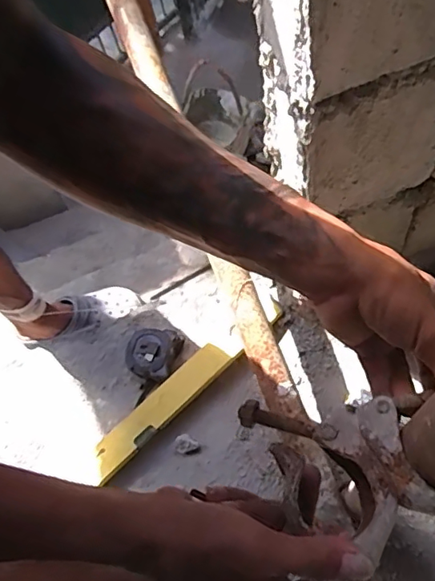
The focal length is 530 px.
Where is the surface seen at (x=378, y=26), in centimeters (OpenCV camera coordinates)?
(12.8, -20.9, 41.4)

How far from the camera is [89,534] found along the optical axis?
302mm

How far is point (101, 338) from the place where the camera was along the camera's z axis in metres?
0.946

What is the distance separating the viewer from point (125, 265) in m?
1.274

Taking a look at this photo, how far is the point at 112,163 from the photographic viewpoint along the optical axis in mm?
337

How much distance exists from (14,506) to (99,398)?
1.932 feet

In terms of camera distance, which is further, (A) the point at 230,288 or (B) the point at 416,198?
(A) the point at 230,288

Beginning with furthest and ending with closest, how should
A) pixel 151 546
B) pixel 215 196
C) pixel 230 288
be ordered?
pixel 230 288, pixel 215 196, pixel 151 546

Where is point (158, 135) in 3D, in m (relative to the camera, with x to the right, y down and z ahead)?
(-0.035, -0.094, 0.332)

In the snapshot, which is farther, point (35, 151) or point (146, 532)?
point (35, 151)

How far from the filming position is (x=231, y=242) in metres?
0.342

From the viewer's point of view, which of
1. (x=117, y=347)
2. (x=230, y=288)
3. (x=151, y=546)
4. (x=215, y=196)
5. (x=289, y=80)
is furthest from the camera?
(x=117, y=347)

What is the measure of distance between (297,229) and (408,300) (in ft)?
0.264

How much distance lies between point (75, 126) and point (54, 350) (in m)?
0.674

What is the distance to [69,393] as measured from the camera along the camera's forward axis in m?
0.905

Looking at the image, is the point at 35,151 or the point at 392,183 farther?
the point at 392,183

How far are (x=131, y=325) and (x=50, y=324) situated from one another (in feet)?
0.885

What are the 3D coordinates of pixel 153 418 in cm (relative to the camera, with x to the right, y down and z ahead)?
(-9.7, 20.0, 84.7)

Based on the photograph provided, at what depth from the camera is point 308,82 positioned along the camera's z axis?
1.459 feet

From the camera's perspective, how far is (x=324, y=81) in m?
0.440

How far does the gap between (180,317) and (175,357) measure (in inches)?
2.92

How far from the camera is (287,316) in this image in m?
0.892

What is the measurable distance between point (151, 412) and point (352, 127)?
0.542 meters
